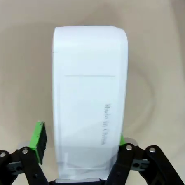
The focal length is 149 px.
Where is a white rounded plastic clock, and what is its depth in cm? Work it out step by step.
Position in the image: (89, 90)
Opposite edges: (52, 102), (124, 102)
Size in the image = 124 - 52 = 72 px
Physical size: about 4.8 cm
Distance = focal length * physical size / size in the image = 149 * 4.8 / 72 = 9.9 cm
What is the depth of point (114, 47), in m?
0.087
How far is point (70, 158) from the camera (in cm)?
10.4
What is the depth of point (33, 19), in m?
0.145
